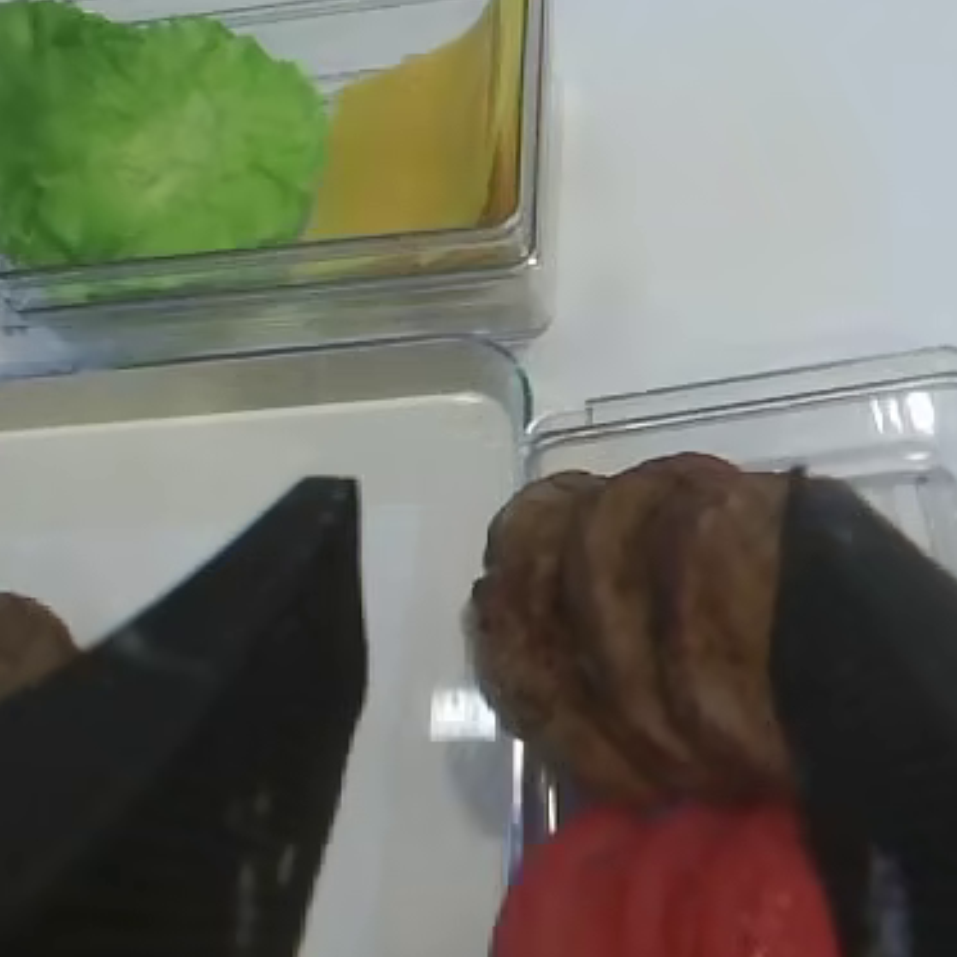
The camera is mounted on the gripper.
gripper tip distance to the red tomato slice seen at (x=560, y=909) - 20 cm
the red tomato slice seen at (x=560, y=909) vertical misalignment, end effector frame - down: 16 cm
